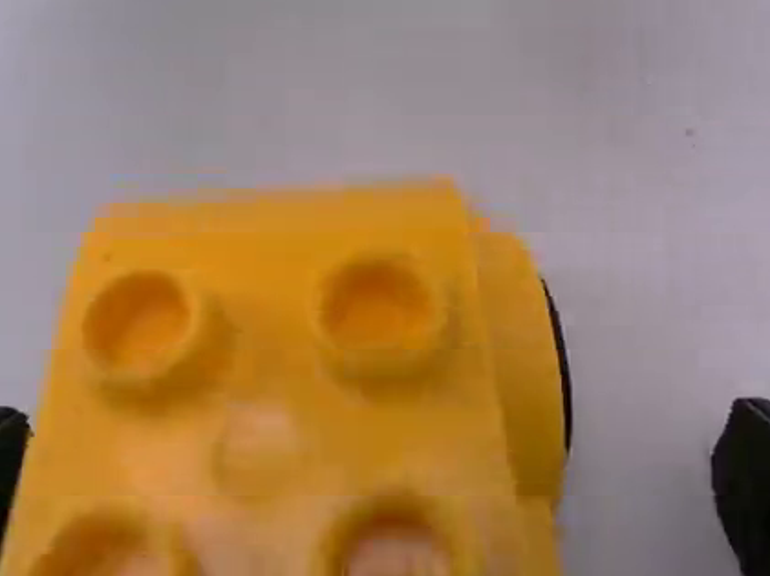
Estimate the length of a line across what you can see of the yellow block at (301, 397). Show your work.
Physical size ≈ 5.2 cm
Endpoints: (42, 397), (560, 397)
Apparent size = 560 - 42 = 518 px
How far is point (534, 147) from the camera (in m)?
0.138
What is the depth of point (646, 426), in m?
0.104
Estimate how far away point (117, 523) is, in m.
0.056
